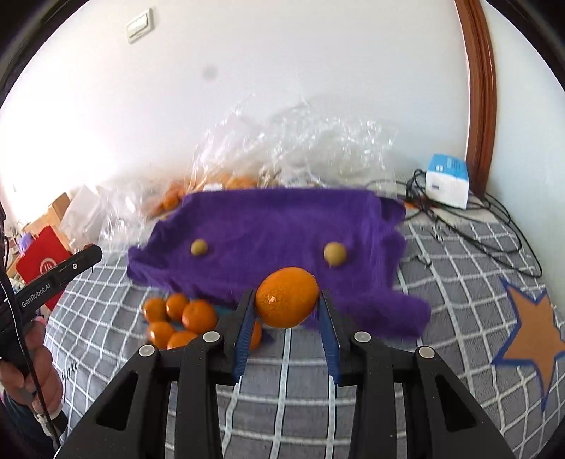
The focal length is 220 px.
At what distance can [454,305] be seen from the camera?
0.572ft

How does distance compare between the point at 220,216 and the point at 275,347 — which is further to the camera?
the point at 220,216

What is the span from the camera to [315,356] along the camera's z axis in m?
0.177

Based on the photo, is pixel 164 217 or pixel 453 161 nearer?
pixel 453 161

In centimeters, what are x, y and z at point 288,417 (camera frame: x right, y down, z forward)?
(0.1, 14.5, 13.5)

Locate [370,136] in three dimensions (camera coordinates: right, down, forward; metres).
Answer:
(0.140, -0.175, 0.317)

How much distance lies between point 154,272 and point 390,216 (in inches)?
13.48

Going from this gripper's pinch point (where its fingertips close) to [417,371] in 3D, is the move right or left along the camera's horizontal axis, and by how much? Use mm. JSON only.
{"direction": "right", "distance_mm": 43}

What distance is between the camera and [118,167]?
0.510m

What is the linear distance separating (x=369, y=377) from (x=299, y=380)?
5.34 inches

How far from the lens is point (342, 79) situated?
13.69 inches

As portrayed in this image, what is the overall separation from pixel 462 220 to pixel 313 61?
1.352 feet

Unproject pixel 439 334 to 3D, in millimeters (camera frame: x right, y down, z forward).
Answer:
(146, 90, 156)

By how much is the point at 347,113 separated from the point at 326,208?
0.771 feet

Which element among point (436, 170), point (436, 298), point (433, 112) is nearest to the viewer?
point (436, 298)

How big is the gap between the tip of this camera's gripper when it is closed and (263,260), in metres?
0.151

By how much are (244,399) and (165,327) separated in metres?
0.111

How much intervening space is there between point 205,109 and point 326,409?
0.562 m

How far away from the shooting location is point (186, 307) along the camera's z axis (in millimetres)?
208

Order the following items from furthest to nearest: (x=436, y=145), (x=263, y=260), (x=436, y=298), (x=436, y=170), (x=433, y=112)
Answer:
1. (x=436, y=145)
2. (x=433, y=112)
3. (x=436, y=170)
4. (x=263, y=260)
5. (x=436, y=298)

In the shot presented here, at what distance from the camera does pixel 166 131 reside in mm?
442

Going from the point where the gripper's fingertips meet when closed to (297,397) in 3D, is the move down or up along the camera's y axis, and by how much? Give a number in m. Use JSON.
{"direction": "down", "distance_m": 0.096}

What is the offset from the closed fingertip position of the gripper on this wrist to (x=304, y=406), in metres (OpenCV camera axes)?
(0.014, 0.101, 0.013)

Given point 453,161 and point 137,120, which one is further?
point 137,120

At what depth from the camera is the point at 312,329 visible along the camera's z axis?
0.199 metres

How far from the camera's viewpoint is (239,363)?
6.7cm

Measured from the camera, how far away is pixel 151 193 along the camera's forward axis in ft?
1.360
